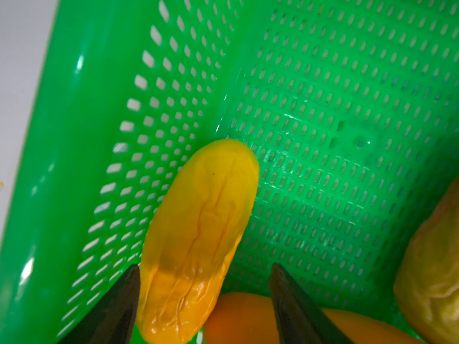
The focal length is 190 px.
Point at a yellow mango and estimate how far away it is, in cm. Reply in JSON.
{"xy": [198, 224], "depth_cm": 9.7}
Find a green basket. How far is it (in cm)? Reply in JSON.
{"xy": [348, 87], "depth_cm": 13.0}
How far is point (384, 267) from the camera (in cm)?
13.5
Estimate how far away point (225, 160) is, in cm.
10.3
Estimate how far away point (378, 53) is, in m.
0.127
